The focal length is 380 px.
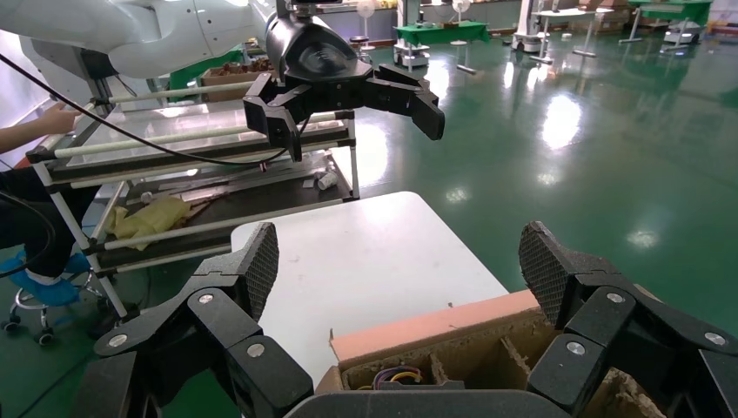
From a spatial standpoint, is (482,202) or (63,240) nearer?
(63,240)

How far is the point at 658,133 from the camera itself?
3.361m

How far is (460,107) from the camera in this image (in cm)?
409.9

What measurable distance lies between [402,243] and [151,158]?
99.2 cm

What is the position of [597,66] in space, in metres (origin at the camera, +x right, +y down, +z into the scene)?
(3.111, -2.014, 5.194)

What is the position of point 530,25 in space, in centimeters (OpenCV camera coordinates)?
(243.2, -286.8, 578.4)

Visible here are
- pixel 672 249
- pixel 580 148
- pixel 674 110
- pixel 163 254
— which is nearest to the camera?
pixel 163 254

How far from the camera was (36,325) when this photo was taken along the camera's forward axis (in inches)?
70.85

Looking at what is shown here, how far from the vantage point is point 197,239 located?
157.6cm

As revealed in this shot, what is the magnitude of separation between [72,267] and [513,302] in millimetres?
2078

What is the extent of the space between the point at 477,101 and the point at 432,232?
11.790ft

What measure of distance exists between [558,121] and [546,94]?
0.814 metres

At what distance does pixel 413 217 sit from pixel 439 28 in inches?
186.94

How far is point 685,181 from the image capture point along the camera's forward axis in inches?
106.11

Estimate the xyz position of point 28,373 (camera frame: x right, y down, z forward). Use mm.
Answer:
(-1443, 674, 1583)

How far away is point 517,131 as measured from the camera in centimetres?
351.5

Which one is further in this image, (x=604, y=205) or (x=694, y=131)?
(x=694, y=131)

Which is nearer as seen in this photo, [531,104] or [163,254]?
[163,254]

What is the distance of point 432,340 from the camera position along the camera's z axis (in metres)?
0.416

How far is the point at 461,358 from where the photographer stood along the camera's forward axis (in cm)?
43.8

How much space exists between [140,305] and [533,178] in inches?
103.25

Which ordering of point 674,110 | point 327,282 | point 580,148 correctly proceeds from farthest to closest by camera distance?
point 674,110 → point 580,148 → point 327,282

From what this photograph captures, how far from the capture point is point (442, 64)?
5.581m
